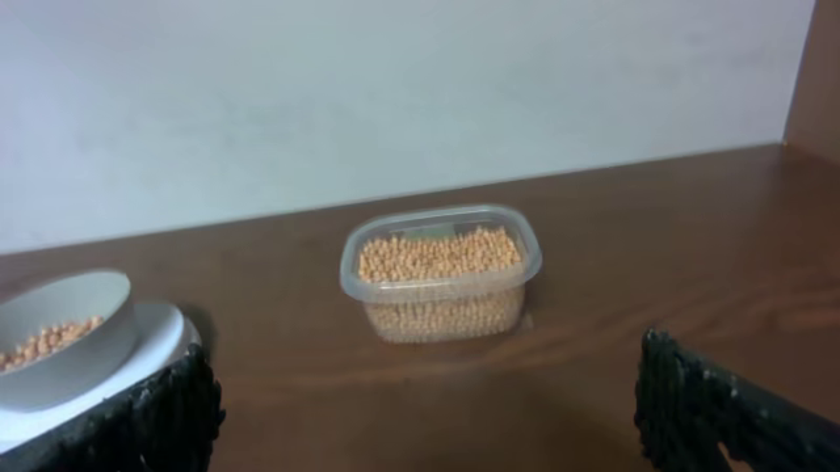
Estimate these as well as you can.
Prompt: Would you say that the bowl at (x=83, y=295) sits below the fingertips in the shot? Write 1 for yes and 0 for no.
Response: 0.

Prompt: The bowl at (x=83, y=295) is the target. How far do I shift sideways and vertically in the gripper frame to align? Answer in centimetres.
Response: To line the gripper up with the bowl at (x=83, y=295) in its own frame, it should move 29cm to the left and 13cm down.

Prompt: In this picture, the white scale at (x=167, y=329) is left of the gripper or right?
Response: Left, no doubt.

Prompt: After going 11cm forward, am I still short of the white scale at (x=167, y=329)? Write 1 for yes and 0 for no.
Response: 1

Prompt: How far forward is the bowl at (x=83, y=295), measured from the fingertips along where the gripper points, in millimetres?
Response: 236mm ahead.

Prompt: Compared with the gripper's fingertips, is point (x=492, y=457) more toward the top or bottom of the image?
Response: Point (x=492, y=457) is closer to the bottom edge than the gripper's fingertips.

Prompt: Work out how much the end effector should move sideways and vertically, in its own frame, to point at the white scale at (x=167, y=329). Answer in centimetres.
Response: It's 21cm to the left and 15cm down in the gripper's frame.

